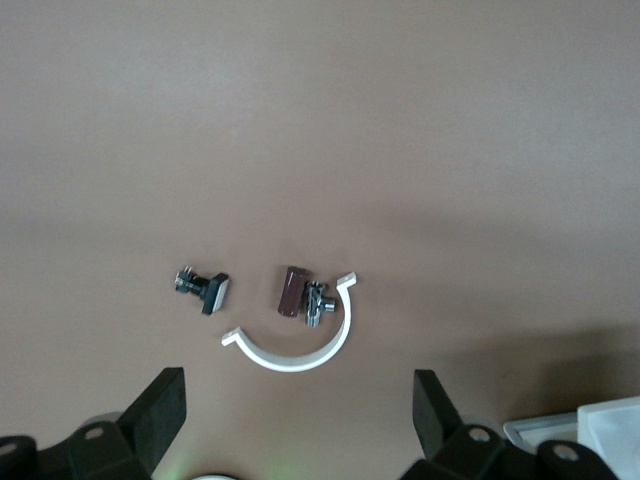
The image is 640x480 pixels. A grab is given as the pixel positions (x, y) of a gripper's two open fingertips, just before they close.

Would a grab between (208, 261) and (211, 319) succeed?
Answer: Yes

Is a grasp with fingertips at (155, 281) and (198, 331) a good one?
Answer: No

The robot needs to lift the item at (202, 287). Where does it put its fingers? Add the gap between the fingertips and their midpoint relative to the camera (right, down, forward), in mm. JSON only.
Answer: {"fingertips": [[172, 288], [233, 290]], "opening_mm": 81, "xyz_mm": [-159, 60, 512]}

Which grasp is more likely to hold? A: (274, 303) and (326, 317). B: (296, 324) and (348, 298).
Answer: A

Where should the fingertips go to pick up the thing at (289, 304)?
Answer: [[275, 287], [327, 322]]

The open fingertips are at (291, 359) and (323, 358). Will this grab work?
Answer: No

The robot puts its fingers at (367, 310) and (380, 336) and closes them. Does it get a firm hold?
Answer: No

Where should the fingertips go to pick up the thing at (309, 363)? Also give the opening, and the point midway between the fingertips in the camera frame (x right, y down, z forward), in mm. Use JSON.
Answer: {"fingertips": [[299, 346], [315, 370]], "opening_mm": 44, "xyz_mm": [-22, 159, 540]}

